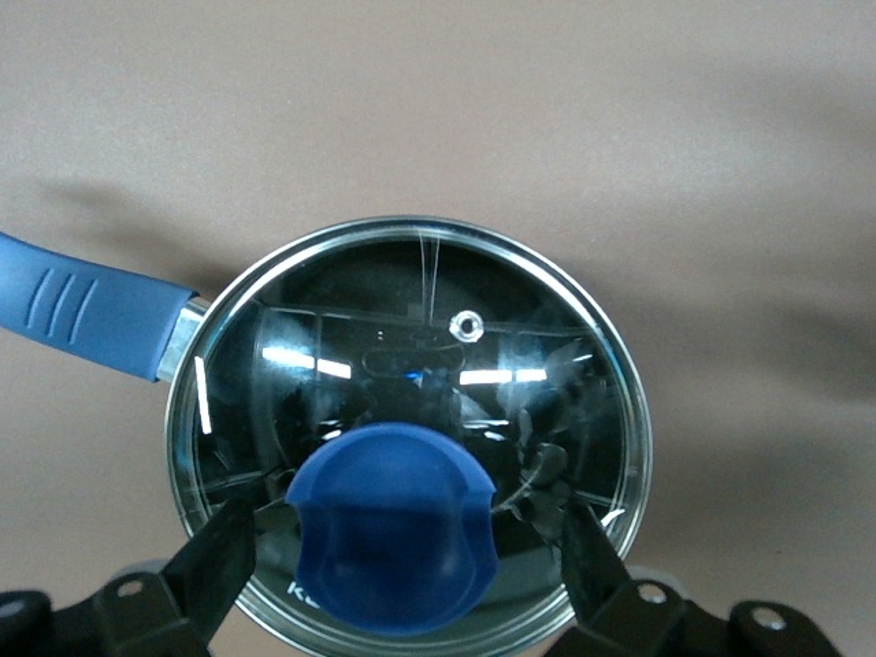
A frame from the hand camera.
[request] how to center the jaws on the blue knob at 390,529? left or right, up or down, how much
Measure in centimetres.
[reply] 0.4 centimeters to the left; 1.0 centimeters up.
